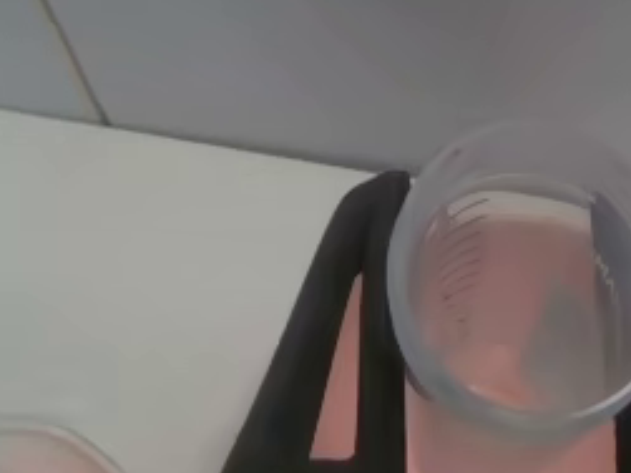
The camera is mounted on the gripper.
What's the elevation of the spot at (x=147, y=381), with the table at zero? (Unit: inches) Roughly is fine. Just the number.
0

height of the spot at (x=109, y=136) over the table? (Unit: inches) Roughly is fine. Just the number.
0

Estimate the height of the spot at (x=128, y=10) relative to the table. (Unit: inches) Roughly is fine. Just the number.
3

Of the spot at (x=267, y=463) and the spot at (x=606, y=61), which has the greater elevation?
spot at (x=267, y=463)

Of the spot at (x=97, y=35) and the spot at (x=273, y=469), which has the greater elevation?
spot at (x=273, y=469)

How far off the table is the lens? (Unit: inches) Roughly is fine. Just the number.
12

